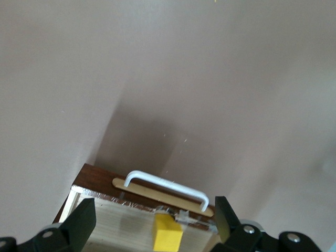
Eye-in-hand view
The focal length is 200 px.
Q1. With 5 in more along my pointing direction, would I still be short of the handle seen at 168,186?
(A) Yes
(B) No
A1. A

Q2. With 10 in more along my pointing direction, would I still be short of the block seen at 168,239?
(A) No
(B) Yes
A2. A

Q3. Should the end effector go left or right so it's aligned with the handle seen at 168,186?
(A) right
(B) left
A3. A

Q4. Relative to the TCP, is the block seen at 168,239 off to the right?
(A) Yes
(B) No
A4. A

